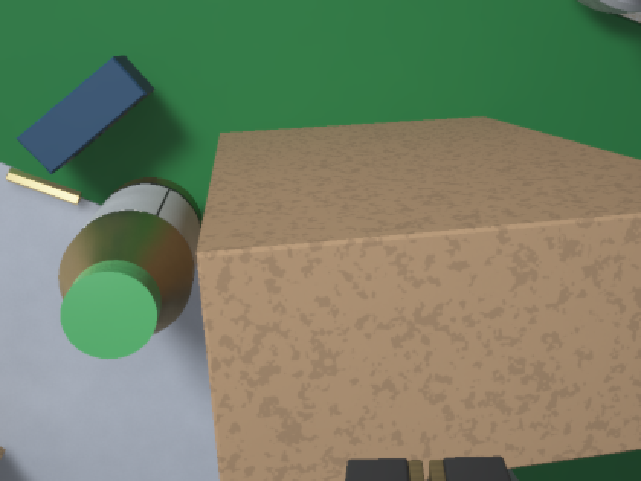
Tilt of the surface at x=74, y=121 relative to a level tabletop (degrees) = 0°
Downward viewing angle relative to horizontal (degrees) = 73°
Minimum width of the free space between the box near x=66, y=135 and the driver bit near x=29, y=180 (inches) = 0.4 inches
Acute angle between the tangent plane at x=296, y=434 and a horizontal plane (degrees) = 0°
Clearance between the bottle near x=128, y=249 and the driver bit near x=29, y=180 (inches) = 0.4 inches
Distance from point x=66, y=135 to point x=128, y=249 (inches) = 3.2 inches
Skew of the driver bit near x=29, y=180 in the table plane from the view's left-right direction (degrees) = 22°
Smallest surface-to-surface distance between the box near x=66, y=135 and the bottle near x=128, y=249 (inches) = 0.9 inches
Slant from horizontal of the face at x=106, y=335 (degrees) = 0°
